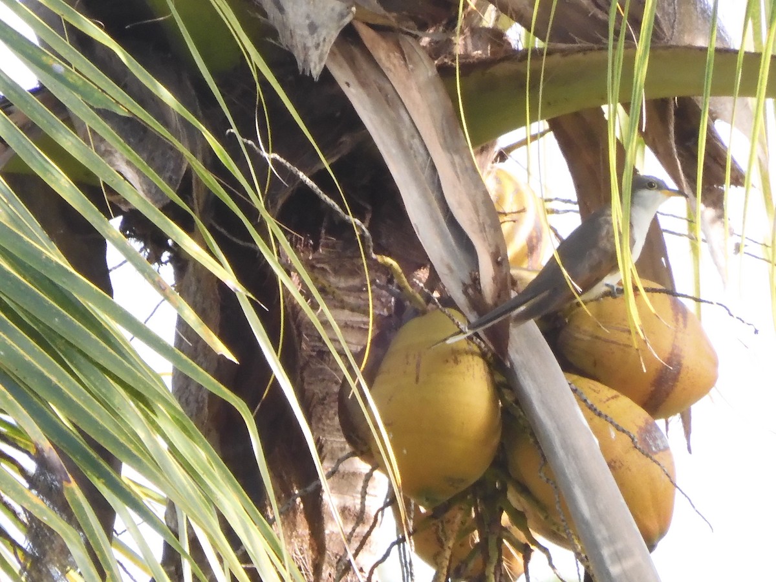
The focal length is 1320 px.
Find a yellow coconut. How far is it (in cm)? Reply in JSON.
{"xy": [437, 409], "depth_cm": 116.0}
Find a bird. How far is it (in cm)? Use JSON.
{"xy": [582, 260], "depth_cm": 155.2}
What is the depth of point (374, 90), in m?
1.133
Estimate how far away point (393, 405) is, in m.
1.176
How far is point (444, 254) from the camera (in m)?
1.107
